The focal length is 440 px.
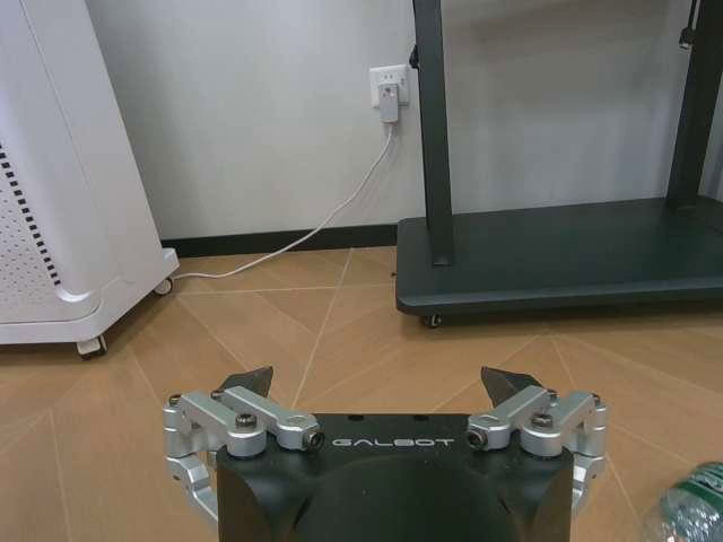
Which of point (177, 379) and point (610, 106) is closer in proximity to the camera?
point (177, 379)

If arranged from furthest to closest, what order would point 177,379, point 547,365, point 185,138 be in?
point 185,138 → point 177,379 → point 547,365

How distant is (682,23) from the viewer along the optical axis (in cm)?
88.2

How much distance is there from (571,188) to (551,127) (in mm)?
154

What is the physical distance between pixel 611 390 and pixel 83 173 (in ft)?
2.983

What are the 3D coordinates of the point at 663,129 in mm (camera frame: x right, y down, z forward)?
(682, -322, 962)

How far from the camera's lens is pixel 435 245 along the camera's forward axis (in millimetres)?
806

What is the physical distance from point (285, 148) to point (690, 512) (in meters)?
1.013

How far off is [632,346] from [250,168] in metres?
0.929

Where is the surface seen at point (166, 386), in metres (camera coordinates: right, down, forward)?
(-0.310, 0.184, 0.721)

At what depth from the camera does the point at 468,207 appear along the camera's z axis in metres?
1.095

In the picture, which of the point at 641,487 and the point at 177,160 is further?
the point at 177,160

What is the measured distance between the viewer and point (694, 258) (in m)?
0.724

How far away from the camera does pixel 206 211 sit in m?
1.216

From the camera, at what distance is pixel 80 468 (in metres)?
0.576

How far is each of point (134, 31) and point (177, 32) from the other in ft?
0.355

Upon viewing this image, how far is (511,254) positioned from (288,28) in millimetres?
703

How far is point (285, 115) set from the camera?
1.074m

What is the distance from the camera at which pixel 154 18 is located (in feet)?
3.348

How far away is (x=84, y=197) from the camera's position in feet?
2.516

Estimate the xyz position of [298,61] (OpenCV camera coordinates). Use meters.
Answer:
(-0.131, -0.496, 1.017)

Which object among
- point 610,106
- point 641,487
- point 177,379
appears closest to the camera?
point 641,487

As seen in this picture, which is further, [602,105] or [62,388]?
[602,105]
